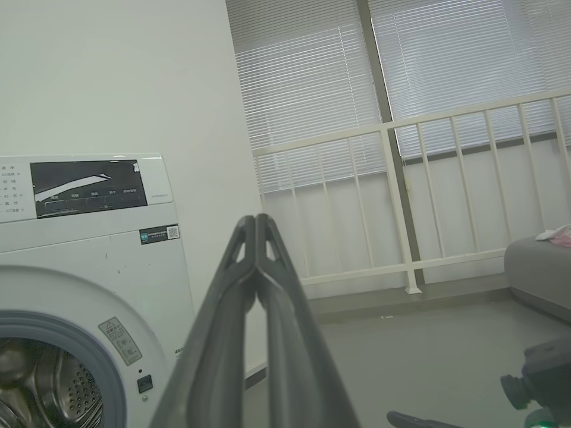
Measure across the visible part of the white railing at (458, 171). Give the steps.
Real span ≈ 81.2 cm
Edges: (447, 111), (476, 260)
Span in the image = √((476 - 447)² + (260 - 111)²) = 152 px
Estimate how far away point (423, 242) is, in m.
1.621
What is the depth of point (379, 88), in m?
1.603
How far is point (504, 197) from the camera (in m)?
1.514
